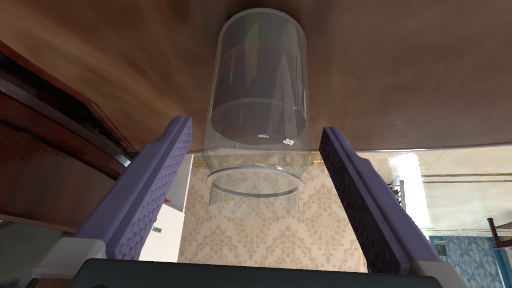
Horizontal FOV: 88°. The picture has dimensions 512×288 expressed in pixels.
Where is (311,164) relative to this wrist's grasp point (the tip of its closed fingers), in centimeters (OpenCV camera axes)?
(45.8, 17.6, 204.5)

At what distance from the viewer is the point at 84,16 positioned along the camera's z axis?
0.627 feet

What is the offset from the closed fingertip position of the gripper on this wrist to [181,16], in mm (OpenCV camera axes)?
(-53, -83, 19)

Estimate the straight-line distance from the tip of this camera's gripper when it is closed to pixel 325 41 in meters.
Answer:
0.093

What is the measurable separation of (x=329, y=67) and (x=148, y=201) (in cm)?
18.4

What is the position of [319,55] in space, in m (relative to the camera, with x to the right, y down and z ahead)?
(0.051, -0.071, 0.214)

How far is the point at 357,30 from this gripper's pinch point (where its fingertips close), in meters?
0.105

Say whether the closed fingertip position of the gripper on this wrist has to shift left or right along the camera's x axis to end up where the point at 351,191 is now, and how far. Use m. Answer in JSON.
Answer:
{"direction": "right", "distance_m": 0.040}

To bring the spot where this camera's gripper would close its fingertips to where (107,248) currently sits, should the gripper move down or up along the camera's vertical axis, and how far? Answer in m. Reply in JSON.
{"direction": "down", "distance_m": 0.036}

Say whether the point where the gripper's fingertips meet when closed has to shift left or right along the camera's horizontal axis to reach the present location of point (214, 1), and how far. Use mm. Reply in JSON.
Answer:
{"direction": "left", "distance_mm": 28}

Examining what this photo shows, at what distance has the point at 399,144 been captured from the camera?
347 mm

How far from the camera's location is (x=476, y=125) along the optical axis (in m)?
0.296

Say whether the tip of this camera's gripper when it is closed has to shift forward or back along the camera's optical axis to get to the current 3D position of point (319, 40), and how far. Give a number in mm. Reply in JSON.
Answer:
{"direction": "forward", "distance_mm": 32}

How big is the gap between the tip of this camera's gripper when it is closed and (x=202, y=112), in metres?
0.148

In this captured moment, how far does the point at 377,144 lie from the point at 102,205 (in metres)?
0.336

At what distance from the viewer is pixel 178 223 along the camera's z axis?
35.99 inches

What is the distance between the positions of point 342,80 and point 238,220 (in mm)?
2035

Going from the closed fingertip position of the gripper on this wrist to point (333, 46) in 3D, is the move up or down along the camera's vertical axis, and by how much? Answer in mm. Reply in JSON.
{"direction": "up", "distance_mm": 68}

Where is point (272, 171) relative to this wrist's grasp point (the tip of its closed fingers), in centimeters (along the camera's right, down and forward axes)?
(0.8, 2.0, -3.6)

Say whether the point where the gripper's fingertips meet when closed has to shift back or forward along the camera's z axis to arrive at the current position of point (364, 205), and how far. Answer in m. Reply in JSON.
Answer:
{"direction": "back", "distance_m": 0.065}
